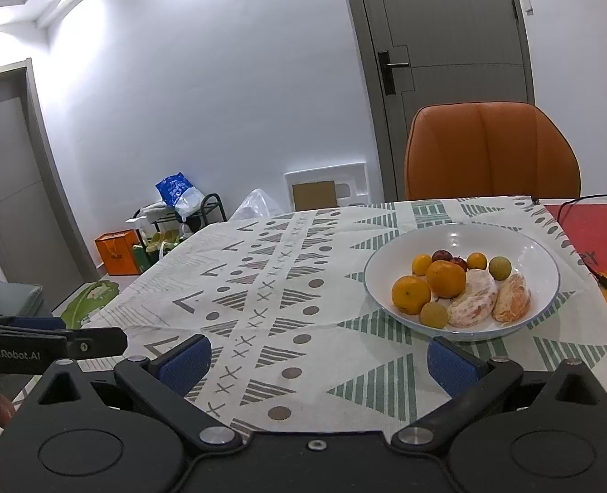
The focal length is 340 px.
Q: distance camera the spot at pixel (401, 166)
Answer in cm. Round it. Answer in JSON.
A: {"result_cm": 175}
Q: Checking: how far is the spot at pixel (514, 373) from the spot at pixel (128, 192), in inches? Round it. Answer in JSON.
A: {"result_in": 105}
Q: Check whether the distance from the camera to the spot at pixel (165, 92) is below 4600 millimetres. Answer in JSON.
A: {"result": true}
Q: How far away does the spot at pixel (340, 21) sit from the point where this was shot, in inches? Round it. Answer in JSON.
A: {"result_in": 58}
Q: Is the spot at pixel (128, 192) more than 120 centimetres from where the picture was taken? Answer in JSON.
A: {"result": true}
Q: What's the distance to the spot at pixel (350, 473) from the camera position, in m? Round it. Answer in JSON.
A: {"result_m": 0.05}
